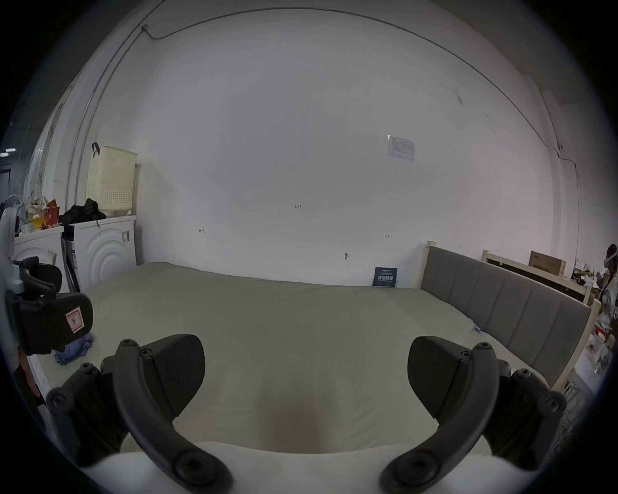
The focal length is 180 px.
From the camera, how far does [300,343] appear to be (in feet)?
1.80

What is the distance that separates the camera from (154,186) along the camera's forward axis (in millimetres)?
1018

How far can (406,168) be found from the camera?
1088mm

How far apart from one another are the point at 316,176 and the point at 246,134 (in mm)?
548

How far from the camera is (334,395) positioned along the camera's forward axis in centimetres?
34.8

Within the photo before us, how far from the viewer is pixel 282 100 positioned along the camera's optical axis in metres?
0.96

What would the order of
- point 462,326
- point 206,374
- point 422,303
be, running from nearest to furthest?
point 206,374 → point 462,326 → point 422,303

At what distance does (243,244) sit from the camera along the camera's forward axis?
1127mm

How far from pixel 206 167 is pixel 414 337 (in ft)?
4.86

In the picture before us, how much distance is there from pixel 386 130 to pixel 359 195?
53.1 cm

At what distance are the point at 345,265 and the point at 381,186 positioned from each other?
0.57 meters

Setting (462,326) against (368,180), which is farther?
(368,180)

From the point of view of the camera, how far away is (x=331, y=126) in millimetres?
1018

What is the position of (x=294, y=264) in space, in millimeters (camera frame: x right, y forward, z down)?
(-94, 1163, 110)

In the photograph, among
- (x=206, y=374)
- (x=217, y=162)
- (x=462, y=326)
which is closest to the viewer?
(x=206, y=374)

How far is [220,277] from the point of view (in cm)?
103.5

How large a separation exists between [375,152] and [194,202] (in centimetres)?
125.8

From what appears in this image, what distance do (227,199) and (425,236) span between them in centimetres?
140.7

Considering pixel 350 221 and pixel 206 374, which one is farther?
pixel 350 221

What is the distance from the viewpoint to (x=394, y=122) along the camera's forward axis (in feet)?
3.35

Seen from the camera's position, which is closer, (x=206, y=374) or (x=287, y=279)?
(x=206, y=374)

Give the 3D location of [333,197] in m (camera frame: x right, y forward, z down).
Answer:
(0.152, 1.106, -0.308)

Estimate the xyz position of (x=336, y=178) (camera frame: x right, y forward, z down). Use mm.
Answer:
(169, 1085, -430)
